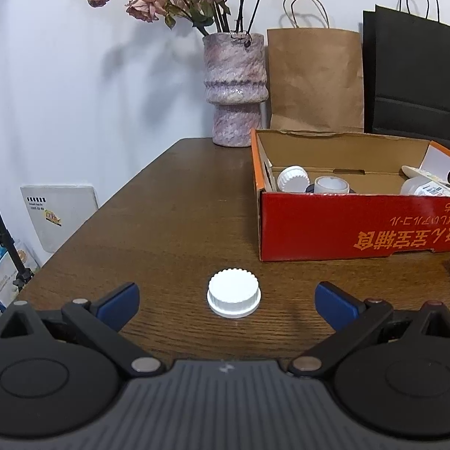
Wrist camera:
1. Against the white cap at (234,294), is the box at (375,220) down or up in the picture?
up
2. Is the white cap at (234,294) wider than what fits between fingers that open to 70 mm? True or false?
false
3. In the frame, is the white cap at (234,294) to the right or to the left of the box at (375,220)?
left
